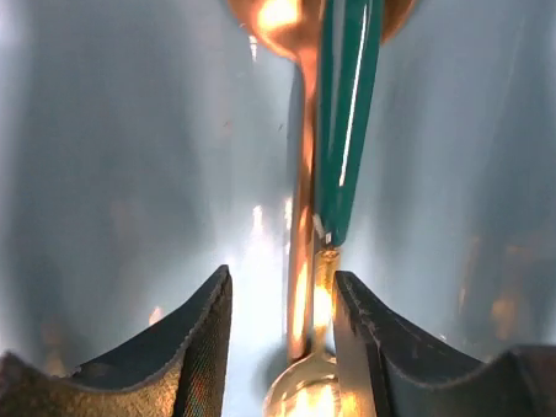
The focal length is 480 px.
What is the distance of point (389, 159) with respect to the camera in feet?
0.48

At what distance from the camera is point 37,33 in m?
0.10

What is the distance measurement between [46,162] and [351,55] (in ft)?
0.24

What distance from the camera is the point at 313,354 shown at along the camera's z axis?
0.596ft

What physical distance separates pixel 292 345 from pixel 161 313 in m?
0.05

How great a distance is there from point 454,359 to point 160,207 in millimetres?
101

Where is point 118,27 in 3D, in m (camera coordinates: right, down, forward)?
(-0.038, -0.043, 0.116)

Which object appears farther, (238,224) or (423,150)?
(238,224)

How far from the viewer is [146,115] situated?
13.1 centimetres

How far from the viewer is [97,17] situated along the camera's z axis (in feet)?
0.36

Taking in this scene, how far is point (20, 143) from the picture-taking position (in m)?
0.10

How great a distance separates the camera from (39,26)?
0.10m

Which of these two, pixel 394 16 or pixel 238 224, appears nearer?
pixel 394 16

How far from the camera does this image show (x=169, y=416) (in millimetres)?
65

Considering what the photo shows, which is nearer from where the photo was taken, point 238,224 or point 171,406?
point 171,406

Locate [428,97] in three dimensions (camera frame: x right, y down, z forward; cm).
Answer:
(4.2, -3.1, 13.2)

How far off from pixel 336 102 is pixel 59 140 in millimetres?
67

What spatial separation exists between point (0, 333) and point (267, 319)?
103 mm

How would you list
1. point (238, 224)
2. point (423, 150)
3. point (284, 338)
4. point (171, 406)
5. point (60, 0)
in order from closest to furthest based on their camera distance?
point (171, 406)
point (60, 0)
point (423, 150)
point (238, 224)
point (284, 338)

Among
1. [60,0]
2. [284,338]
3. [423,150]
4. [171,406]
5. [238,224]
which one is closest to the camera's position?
[171,406]

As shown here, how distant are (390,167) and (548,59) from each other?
56 mm

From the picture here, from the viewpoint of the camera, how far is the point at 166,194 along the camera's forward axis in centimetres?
14.7

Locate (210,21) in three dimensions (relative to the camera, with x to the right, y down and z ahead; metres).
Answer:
(-0.017, -0.048, 0.127)
